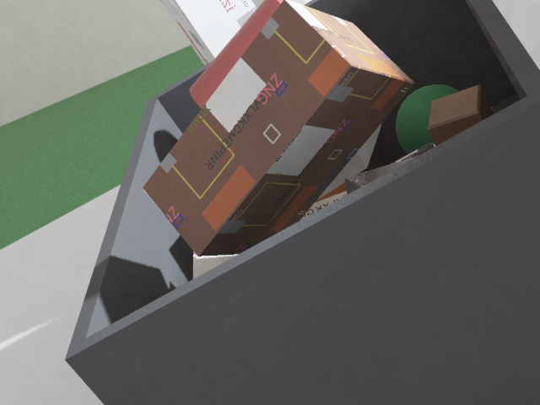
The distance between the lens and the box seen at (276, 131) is 57 cm.
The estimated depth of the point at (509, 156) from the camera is 51 cm.
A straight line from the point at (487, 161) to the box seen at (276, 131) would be 13 cm long.
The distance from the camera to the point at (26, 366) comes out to 104 cm.
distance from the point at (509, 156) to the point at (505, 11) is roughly 61 cm
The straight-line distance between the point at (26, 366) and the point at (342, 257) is 60 cm.
